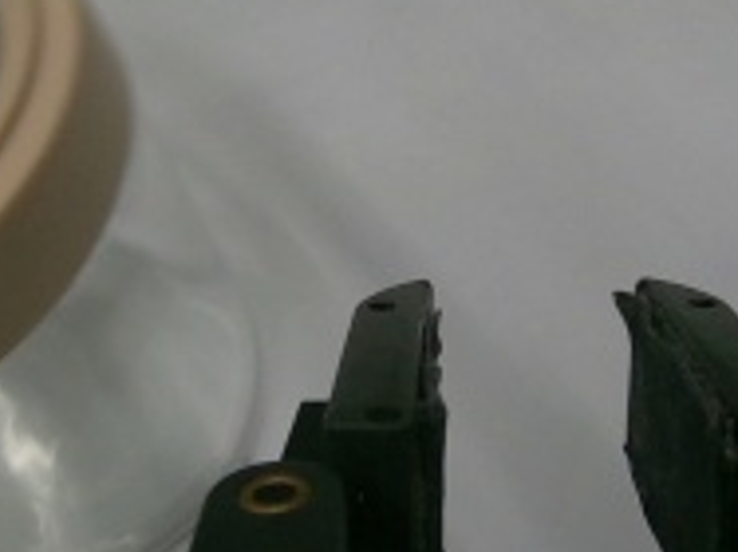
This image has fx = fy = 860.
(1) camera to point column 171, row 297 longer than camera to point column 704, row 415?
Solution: yes
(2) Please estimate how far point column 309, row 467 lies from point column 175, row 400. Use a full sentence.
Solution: The straight-line distance between point column 309, row 467 and point column 175, row 400 is 114mm.
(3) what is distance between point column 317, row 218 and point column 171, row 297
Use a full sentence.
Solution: A string stretched from point column 317, row 218 to point column 171, row 297 would measure 36mm.
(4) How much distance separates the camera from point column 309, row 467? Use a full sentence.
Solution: From where the picture was taken, point column 309, row 467 is about 72mm away.
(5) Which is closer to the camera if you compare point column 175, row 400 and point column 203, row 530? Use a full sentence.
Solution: Looking at point column 175, row 400 and point column 203, row 530, what sits nearer the lens is point column 203, row 530.
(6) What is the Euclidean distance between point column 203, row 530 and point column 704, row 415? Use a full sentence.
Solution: Taking depth into account, point column 203, row 530 and point column 704, row 415 are 43mm apart.
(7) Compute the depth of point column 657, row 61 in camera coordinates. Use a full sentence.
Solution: Point column 657, row 61 sits 208mm from the camera.
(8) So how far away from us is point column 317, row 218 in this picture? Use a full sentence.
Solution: The z-distance from the camera to point column 317, row 218 is 198mm.
